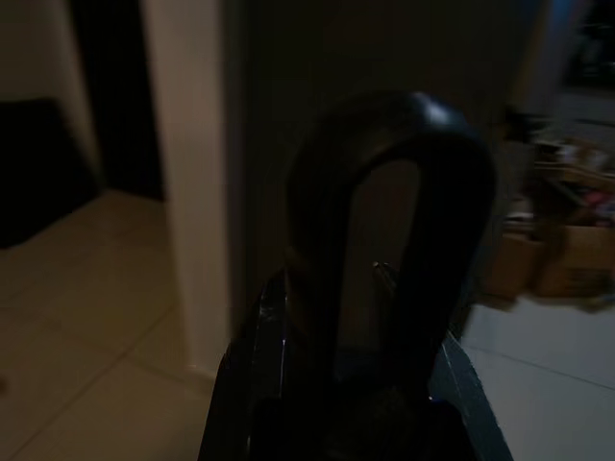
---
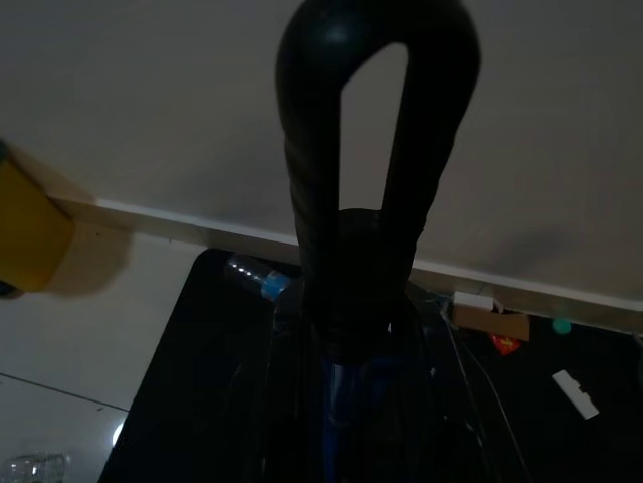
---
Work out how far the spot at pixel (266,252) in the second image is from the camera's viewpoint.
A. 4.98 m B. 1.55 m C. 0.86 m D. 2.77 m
C. 0.86 m
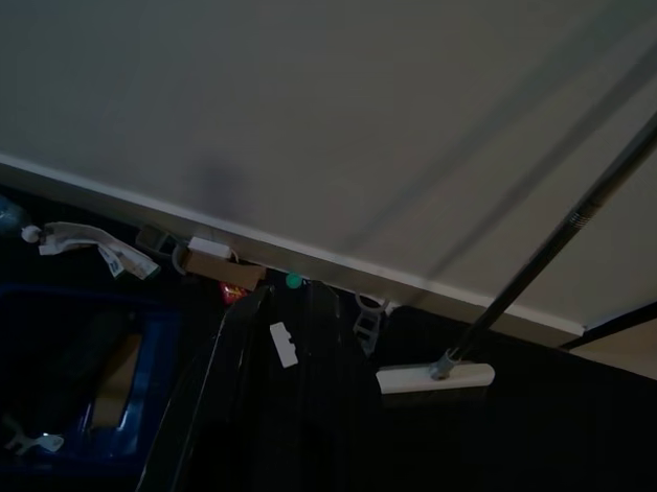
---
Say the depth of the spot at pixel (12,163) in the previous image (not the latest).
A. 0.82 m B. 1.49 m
A. 0.82 m
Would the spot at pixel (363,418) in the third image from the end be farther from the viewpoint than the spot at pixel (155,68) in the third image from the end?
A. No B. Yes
A. No
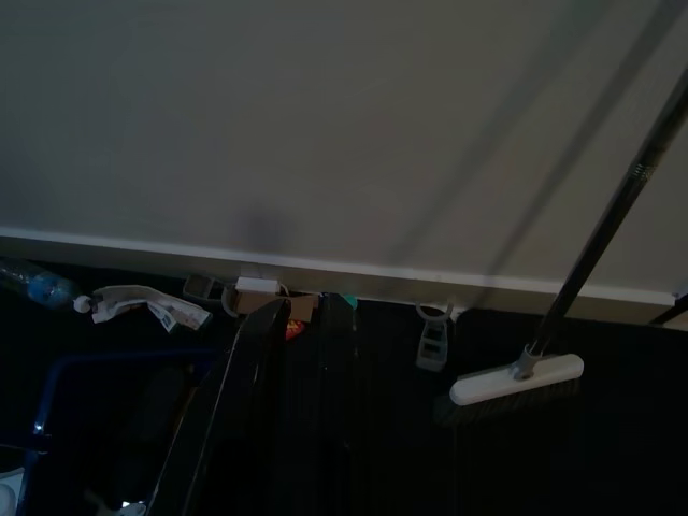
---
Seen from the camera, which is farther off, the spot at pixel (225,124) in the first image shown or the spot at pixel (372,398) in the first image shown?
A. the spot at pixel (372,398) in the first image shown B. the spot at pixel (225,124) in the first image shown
B. the spot at pixel (225,124) in the first image shown
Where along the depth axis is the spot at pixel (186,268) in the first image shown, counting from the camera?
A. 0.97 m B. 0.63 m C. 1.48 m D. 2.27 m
A. 0.97 m
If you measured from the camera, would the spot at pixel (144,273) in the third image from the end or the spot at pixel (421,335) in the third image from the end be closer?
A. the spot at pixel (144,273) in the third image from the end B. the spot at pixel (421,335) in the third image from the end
B. the spot at pixel (421,335) in the third image from the end
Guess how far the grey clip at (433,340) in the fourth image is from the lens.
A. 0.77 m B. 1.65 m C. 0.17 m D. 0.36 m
A. 0.77 m
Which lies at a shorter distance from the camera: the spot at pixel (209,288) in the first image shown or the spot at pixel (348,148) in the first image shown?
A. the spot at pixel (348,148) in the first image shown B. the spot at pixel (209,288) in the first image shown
A. the spot at pixel (348,148) in the first image shown
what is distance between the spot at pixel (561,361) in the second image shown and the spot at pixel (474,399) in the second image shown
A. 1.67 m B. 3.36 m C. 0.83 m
C. 0.83 m
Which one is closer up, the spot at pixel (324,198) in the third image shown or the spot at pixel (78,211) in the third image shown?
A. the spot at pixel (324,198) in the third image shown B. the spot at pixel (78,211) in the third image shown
A. the spot at pixel (324,198) in the third image shown
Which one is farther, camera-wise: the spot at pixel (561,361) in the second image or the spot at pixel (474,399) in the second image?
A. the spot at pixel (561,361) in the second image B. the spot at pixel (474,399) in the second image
A. the spot at pixel (561,361) in the second image
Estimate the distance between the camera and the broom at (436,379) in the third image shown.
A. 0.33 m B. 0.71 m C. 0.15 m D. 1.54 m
B. 0.71 m
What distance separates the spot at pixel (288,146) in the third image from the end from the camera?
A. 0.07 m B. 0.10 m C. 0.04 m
A. 0.07 m
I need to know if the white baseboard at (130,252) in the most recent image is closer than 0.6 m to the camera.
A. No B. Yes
A. No
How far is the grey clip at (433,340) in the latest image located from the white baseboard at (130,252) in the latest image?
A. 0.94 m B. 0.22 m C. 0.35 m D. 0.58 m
D. 0.58 m
